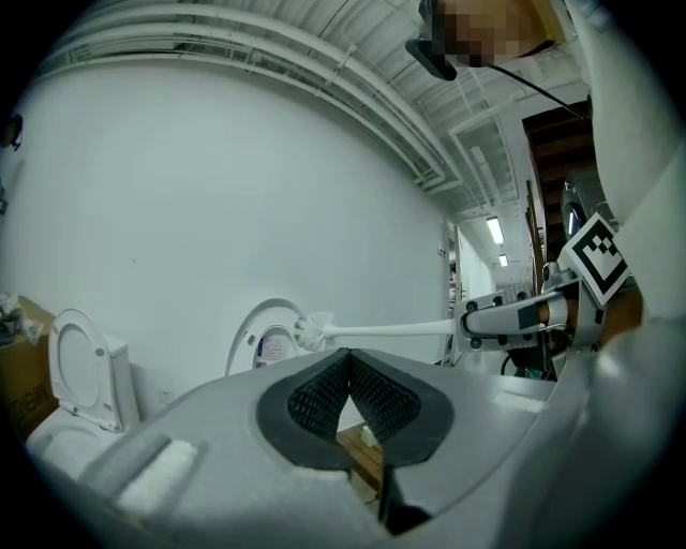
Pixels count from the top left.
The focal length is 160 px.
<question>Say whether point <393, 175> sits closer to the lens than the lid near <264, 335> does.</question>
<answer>no</answer>
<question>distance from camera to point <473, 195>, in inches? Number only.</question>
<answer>71.2</answer>
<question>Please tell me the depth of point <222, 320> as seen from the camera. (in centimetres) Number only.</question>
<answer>60.8</answer>
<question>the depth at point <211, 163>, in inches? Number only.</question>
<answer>23.6</answer>
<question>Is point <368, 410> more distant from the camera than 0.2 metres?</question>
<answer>no</answer>
